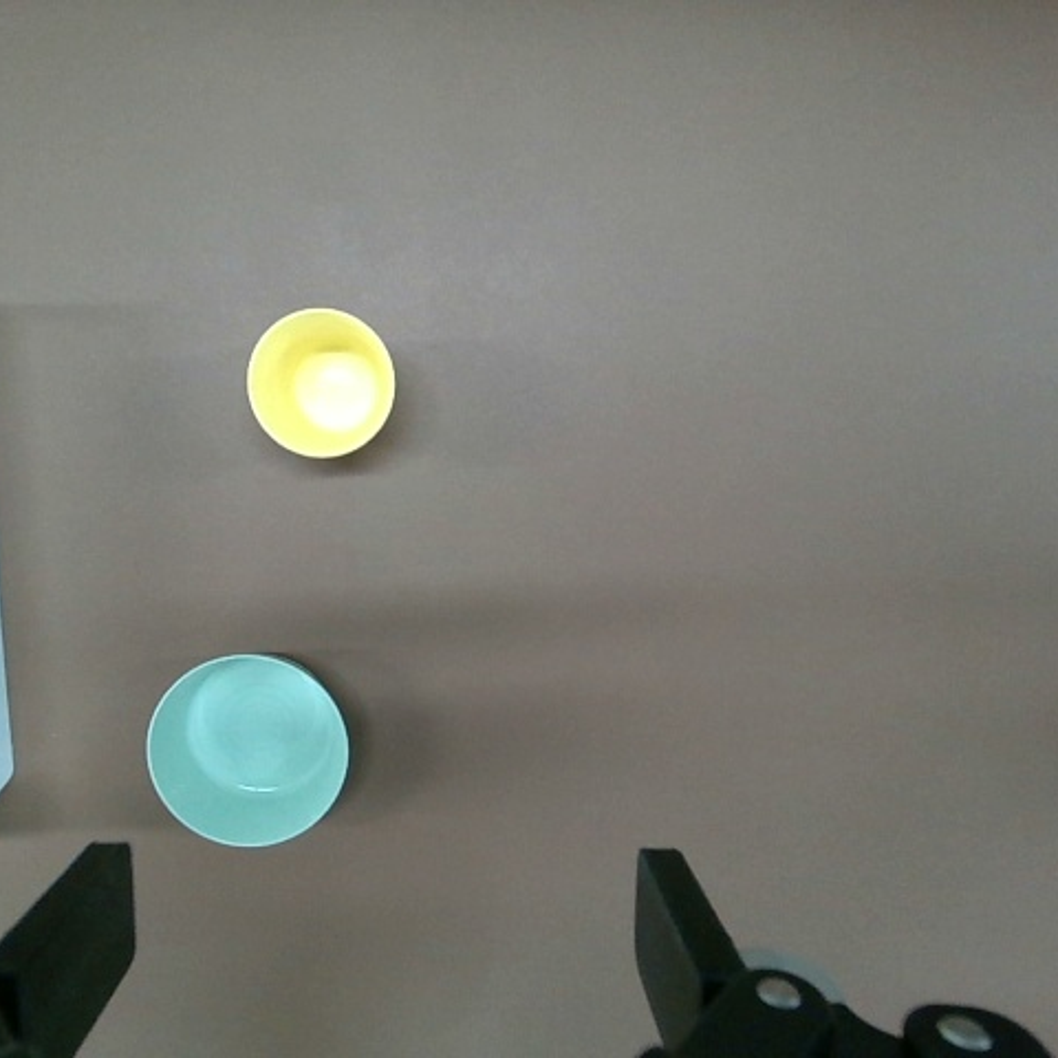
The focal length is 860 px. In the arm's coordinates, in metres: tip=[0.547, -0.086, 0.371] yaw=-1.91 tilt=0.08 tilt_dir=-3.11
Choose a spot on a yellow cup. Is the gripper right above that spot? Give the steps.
Yellow cup: at (320, 384)
Spot straight below the gripper: (410, 538)
Gap right in the picture ~ -0.051 m
Gap up in the picture ~ 0.097 m
Picture right, in the arm's axes = (cos(yaw), sin(yaw)) = (cos(-1.91), sin(-1.91)) = (-0.333, -0.943)
Picture up, in the arm's axes = (-sin(yaw), cos(yaw)) = (0.943, -0.333)
Move = gap right * picture right + gap up * picture up = -0.051 * (-0.333, -0.943) + 0.097 * (0.943, -0.333) = (0.108, 0.016) m
Target = tip + move = (0.547, -0.086) + (0.108, 0.016) = (0.655, -0.070) m
Distance to move = sqrt(0.108**2 + 0.016**2) = 0.109 m
Lined up (within 0.02 m)? 0.109 >= 0.02, so no
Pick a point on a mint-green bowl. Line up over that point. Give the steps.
Mint-green bowl: at (247, 739)
Spot straight below the gripper: (410, 538)
Gap right in the picture ~ -0.109 m
Gap up in the picture ~ -0.129 m
Picture right, in the arm's axes = (cos(yaw), sin(yaw)) = (cos(-1.91), sin(-1.91)) = (-0.333, -0.943)
Picture up, in the arm's axes = (-sin(yaw), cos(yaw)) = (0.943, -0.333)
Move = gap right * picture right + gap up * picture up = -0.109 * (-0.333, -0.943) + (-0.129) * (0.943, -0.333) = (-0.085, 0.146) m
Target = tip + move = (0.547, -0.086) + (-0.085, 0.146) = (0.462, 0.060) m
Distance to move = sqrt((-0.085)**2 + 0.146**2) = 0.169 m
Lined up before moving (within 0.02 m)? 0.169 >= 0.02, so no
